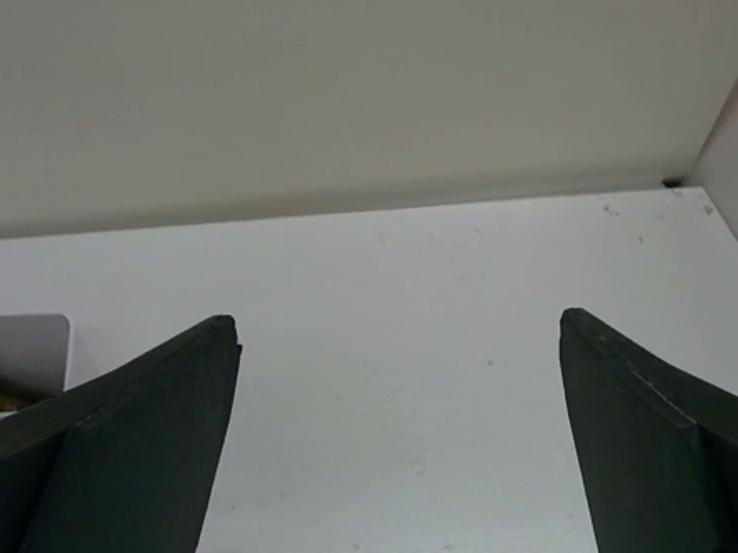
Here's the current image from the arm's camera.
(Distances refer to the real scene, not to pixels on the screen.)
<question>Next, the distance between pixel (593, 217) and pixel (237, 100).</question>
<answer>33.3 centimetres.</answer>
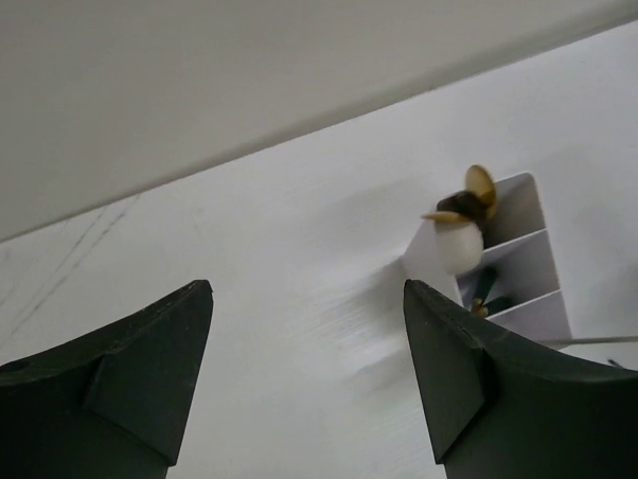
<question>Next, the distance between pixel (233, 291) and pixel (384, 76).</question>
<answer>29.7 centimetres.</answer>
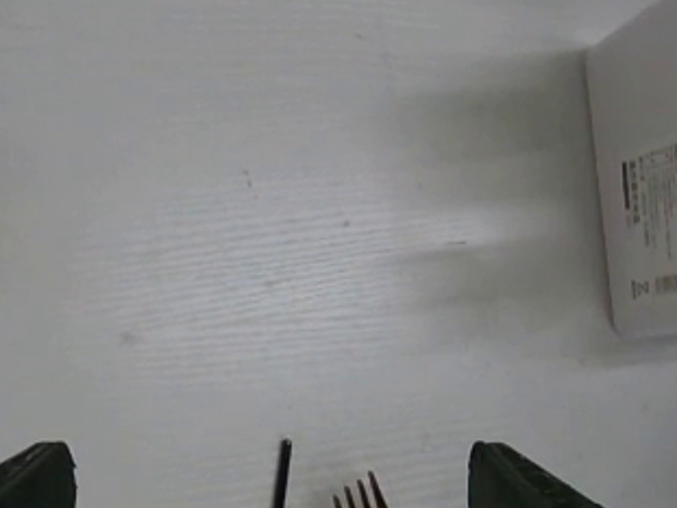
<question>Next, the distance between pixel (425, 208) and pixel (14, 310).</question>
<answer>17.8 centimetres.</answer>
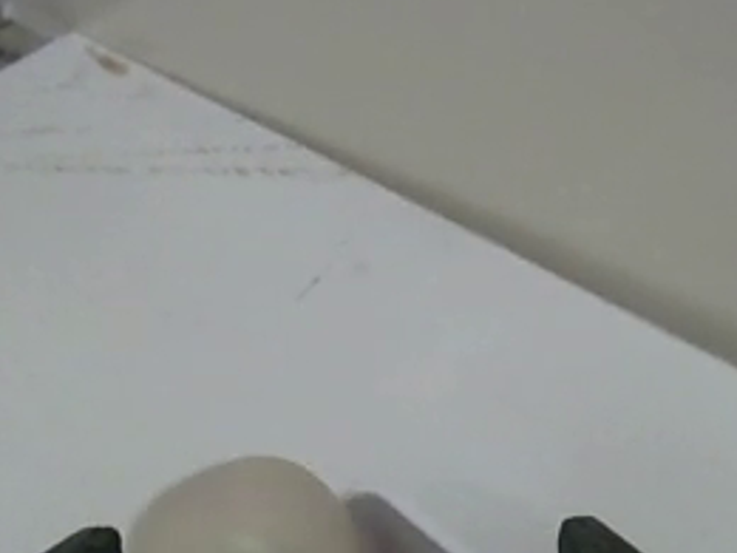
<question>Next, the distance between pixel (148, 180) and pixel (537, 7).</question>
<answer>24.0 centimetres.</answer>
